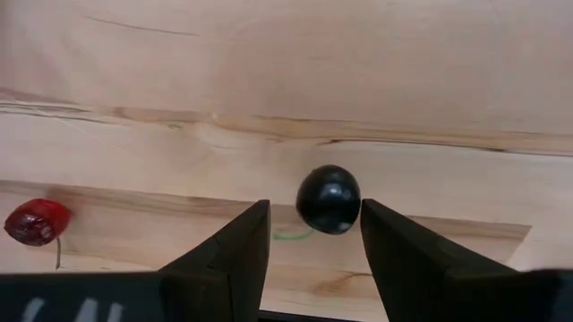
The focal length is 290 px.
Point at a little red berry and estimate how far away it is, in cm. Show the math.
Pixel: (37, 222)
Opposite edges: (22, 205), (55, 238)
Size in pixels = sqrt((55 - 22)^2 + (238 - 205)^2) = 47 px
Physical size ≈ 2.1 cm
Depth = focal length * physical size / size in pixels = 290 * 2.1 / 47 = 13.0 cm
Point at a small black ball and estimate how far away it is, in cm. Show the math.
Pixel: (329, 199)
Opposite edges: (314, 229), (344, 169)
Size in pixels = sqrt((344 - 314)^2 + (229 - 169)^2) = 67 px
Physical size ≈ 2.6 cm
Depth = focal length * physical size / size in pixels = 290 * 2.6 / 67 = 11.3 cm
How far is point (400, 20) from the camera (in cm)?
8.8
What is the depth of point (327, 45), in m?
0.094
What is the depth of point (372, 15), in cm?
8.8
